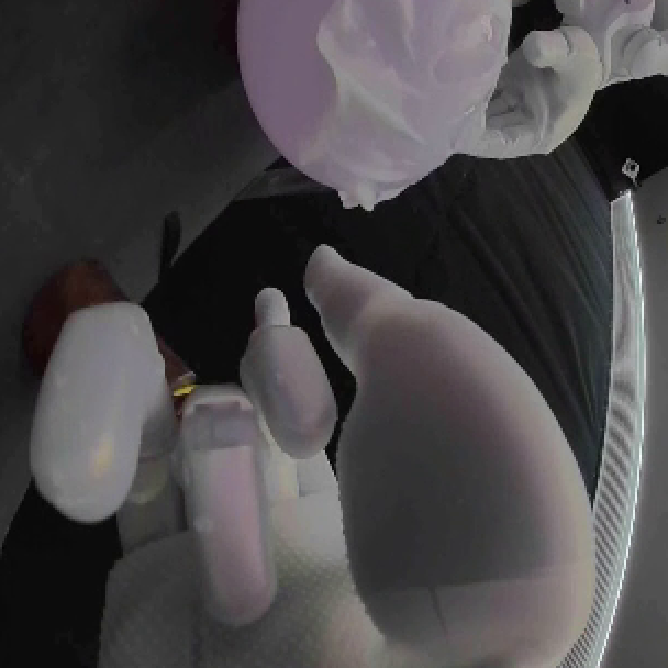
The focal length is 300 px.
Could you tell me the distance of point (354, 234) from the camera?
70.0 centimetres

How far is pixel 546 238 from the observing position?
1140 millimetres

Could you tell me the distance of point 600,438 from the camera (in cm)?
109.6

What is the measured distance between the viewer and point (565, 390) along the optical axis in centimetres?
102.2

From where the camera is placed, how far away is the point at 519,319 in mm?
951

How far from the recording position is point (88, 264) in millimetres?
176

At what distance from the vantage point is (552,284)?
3.574 feet

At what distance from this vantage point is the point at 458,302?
838mm

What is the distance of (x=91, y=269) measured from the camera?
17.6cm
